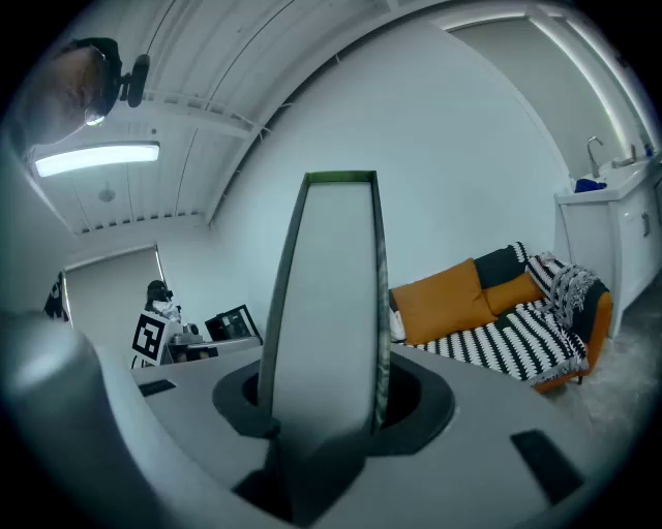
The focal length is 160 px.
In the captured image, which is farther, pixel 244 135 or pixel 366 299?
pixel 244 135

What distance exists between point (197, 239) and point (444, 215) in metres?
3.312

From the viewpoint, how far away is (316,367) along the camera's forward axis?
0.067 metres

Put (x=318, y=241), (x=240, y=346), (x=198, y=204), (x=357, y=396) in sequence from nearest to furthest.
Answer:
(x=357, y=396), (x=318, y=241), (x=240, y=346), (x=198, y=204)

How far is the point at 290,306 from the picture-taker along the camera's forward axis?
7.9cm

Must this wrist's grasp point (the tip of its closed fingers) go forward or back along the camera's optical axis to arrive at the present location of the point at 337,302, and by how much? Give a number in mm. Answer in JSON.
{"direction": "back", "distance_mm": 26}

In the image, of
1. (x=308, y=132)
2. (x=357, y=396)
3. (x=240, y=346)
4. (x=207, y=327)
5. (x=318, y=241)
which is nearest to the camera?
(x=357, y=396)

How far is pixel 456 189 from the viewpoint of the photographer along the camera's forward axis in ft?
2.520

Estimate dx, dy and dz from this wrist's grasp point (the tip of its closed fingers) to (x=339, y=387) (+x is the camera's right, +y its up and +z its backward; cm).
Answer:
(1.1, -0.6, 4.4)

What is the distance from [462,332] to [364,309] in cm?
94.2

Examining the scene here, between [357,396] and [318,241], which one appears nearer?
[357,396]

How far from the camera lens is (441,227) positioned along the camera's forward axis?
0.874 meters

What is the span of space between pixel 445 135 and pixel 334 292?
50.06 inches

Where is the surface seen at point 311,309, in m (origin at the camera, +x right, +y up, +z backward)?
(-0.011, -0.024, -0.079)

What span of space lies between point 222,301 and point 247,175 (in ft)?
6.425

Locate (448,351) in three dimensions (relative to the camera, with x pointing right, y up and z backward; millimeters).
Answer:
(560, -426, -594)

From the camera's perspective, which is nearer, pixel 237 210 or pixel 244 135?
pixel 244 135

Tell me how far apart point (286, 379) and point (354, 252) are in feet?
0.258

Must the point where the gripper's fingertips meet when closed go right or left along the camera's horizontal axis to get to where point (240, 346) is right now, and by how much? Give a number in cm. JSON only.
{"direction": "left", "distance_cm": 12.1}

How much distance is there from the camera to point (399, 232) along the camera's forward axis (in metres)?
1.025

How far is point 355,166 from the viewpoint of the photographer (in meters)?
1.078

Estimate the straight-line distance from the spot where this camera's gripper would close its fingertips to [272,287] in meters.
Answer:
2.001

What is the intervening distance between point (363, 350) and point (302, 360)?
30 mm

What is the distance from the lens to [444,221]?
856 mm

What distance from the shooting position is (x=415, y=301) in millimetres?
864

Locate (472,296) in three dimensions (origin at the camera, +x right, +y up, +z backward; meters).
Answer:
(0.726, -0.168, -0.644)

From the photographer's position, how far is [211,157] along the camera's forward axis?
1486 mm
